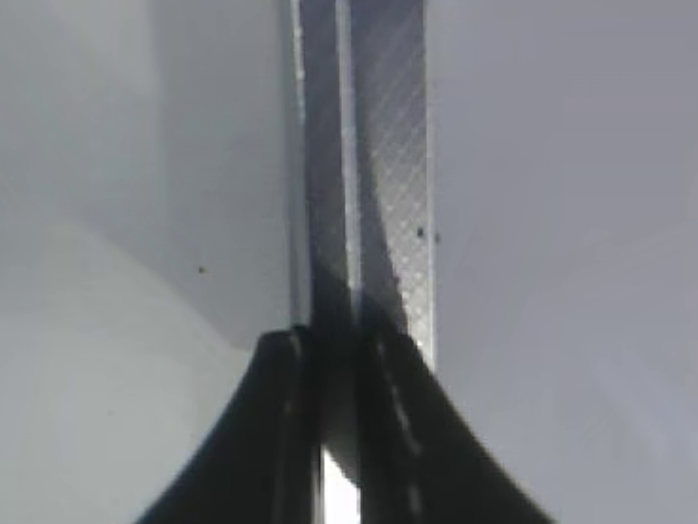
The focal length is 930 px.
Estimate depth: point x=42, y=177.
Point x=42, y=177 sits about 0.121 m away.
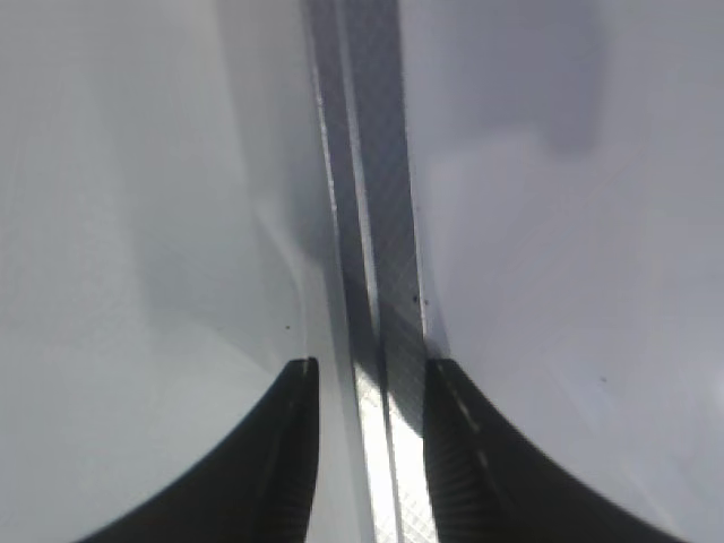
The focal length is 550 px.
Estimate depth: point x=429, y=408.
Point x=429, y=408 sits about 0.111 m away.
